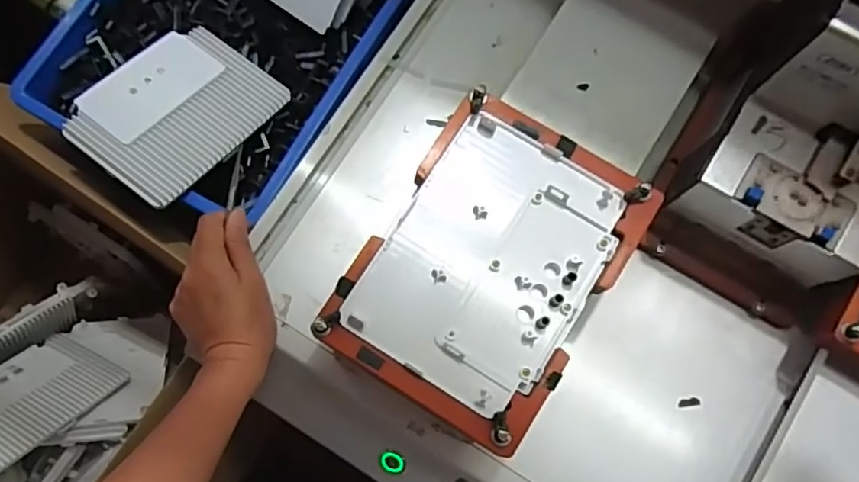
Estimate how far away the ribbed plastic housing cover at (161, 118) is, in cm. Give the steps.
Endpoints: (106, 171), (237, 52)
True size ≈ 17.7 cm
Size in the image = √((237 − 106)² + (171 − 52)²) = 177 px
Focal length ≈ 610 px
Depth = focal length × true size ÷ size in the image = 610 × 17.7 ÷ 177 = 61.0 cm
